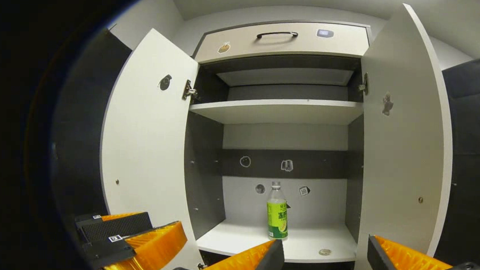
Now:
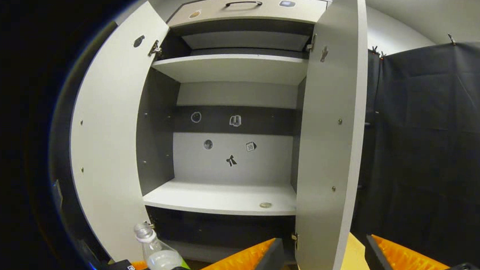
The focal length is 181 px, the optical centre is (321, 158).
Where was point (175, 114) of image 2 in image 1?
[222, 158]
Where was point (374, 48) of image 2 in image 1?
hidden
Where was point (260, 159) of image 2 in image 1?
[315, 203]
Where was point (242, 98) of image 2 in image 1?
[292, 141]
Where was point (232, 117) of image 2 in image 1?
[283, 161]
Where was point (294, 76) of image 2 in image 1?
[345, 116]
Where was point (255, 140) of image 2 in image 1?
[308, 185]
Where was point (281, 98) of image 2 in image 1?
[332, 140]
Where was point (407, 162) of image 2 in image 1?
[459, 191]
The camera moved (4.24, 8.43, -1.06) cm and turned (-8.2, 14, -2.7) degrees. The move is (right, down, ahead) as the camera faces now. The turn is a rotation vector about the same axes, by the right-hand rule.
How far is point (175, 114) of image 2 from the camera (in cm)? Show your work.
In image 1: (222, 158)
Lens distortion: too large to triangulate
Depth by eye ≈ 50.9 cm
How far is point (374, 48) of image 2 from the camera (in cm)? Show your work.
In image 1: hidden, so can't triangulate
Depth by eye ≈ 119.0 cm
